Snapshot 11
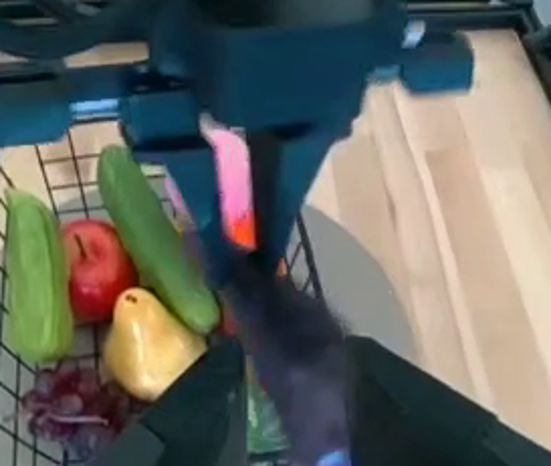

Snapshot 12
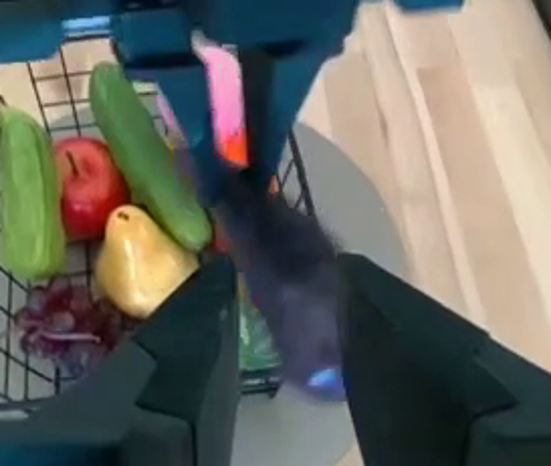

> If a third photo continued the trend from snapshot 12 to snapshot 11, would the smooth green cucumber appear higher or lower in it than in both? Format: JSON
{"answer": "lower"}
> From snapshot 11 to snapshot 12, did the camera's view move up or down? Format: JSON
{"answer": "down"}
